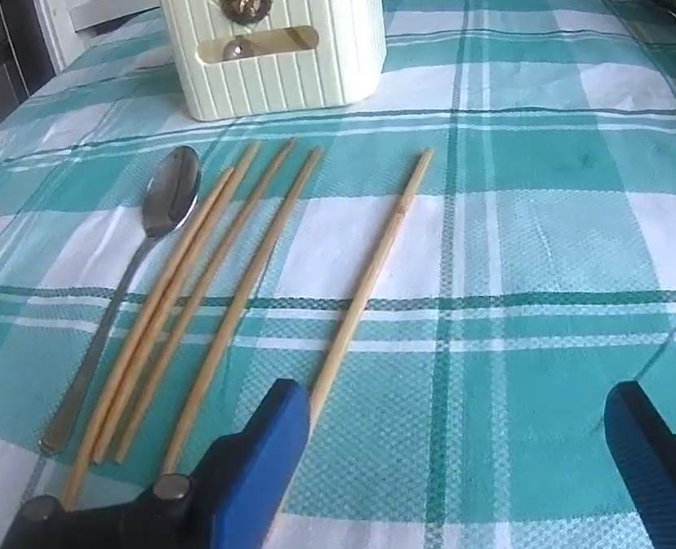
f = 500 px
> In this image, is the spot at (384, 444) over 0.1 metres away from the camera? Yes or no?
yes
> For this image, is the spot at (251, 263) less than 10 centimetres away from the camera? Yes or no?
no
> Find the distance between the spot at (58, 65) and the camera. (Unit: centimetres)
around 85.3 centimetres
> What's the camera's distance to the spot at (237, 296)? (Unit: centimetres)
around 23.4 centimetres
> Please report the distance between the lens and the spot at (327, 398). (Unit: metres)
around 0.189 metres
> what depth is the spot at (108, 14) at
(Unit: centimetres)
around 83.0 centimetres
